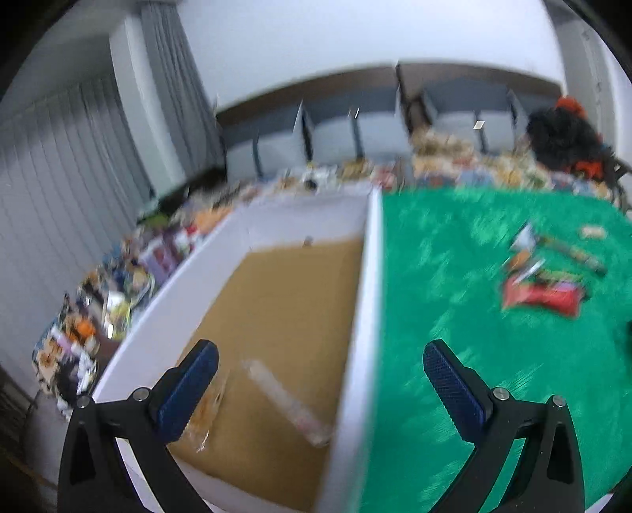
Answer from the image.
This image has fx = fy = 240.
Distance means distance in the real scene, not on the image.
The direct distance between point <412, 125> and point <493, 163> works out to 21 inches.
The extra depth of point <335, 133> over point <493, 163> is 12 inches.
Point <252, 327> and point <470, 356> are 12 inches apart.
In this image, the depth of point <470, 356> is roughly 9 inches.
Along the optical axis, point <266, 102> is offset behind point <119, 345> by 33 inches.
